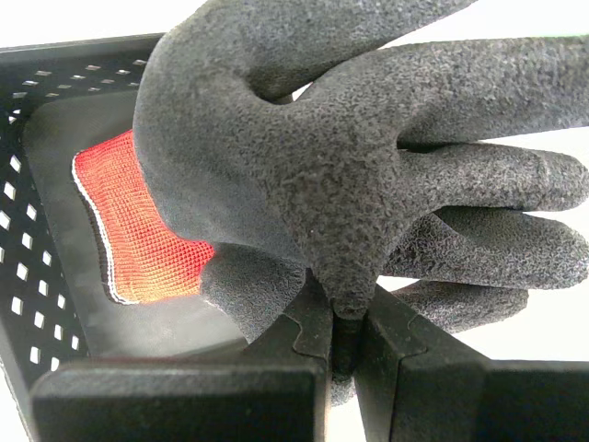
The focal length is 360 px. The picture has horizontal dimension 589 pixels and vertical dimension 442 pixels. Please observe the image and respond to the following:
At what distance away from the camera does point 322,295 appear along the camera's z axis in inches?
3.24

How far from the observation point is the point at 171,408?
3.4cm

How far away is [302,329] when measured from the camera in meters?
0.065

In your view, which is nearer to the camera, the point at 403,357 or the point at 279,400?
the point at 279,400

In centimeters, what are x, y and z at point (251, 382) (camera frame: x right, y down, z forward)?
(-0.4, 1.5, 3.3)

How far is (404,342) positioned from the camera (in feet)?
0.201

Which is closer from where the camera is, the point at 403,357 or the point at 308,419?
the point at 308,419

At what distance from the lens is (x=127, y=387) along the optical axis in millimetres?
34

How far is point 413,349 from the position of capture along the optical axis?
0.059 meters

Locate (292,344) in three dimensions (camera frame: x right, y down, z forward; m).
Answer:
(-0.001, 0.021, 0.060)

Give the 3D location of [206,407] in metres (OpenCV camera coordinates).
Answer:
(-0.009, 0.018, 0.034)

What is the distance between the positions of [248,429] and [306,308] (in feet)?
0.130

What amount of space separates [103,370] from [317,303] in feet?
0.162

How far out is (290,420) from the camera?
1.36 inches

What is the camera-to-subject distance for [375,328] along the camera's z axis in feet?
0.226

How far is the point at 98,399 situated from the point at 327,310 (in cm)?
4.7

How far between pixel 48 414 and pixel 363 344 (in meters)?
0.058

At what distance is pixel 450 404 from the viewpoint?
0.042 m
